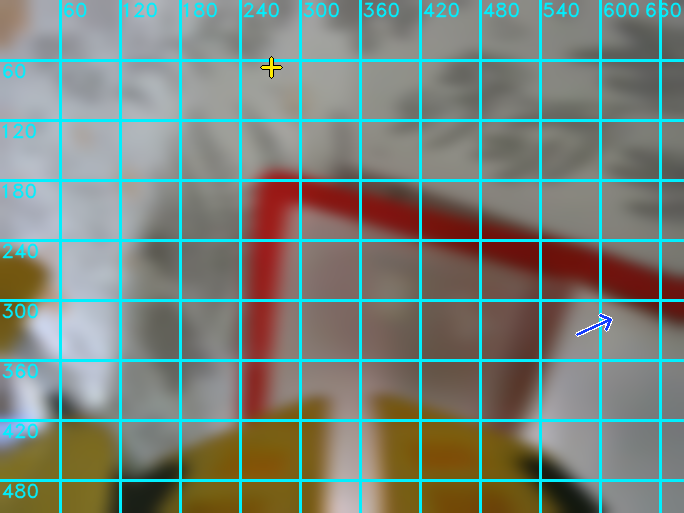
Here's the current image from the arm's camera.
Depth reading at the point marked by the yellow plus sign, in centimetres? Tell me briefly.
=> Close to 12.8cm.
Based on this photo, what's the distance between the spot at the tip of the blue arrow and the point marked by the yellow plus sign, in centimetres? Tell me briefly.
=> Around 11.2cm, point to point.
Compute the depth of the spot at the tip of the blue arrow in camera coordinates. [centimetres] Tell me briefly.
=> Estimated at 7.7cm.
